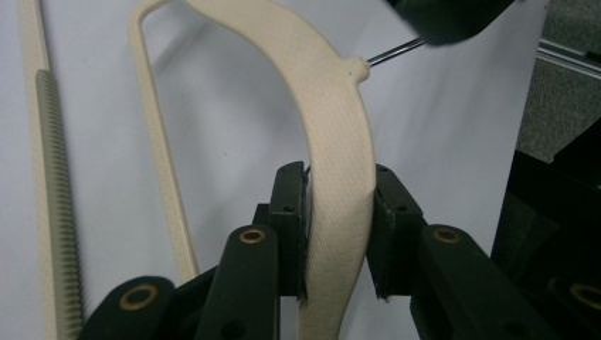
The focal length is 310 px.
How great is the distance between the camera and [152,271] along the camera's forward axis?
108 mm

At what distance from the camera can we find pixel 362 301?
0.11 m

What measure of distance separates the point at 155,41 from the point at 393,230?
142 millimetres

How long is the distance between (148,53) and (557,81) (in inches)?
45.17

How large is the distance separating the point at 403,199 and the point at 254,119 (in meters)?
0.08

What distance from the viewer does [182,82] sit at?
139mm

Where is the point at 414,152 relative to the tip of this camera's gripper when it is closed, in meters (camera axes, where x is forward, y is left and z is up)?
(0.015, -0.038, 0.015)

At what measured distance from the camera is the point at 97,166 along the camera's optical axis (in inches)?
4.92

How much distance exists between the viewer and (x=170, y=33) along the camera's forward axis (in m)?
0.15

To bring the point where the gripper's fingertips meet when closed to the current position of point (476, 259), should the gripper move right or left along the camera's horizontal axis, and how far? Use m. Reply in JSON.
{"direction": "right", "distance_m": 0.024}

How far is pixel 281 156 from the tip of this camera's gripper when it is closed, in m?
0.03

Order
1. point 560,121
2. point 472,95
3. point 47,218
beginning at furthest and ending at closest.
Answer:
point 560,121, point 472,95, point 47,218

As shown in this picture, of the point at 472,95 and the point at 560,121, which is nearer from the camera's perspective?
the point at 472,95

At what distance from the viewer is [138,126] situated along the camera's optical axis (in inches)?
5.17

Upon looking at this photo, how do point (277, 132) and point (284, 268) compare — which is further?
point (277, 132)

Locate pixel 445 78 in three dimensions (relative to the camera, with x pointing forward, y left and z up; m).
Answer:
(0.142, -0.067, 0.042)

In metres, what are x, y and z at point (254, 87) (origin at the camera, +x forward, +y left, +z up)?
(0.138, 0.021, 0.037)

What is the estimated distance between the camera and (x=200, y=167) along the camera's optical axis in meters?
0.12

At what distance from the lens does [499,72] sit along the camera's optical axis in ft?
0.47

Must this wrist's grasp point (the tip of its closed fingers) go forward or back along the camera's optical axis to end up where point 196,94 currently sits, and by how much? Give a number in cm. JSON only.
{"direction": "forward", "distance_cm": 2.4}

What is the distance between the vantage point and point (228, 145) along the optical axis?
0.423 ft

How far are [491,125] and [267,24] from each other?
10.5cm

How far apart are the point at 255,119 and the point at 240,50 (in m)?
0.04

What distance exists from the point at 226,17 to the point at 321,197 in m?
0.06

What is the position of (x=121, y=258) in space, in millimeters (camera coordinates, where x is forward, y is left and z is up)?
(112, 66, -33)

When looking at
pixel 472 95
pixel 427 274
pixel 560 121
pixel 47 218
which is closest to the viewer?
pixel 427 274

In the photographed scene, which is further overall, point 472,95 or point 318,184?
point 472,95
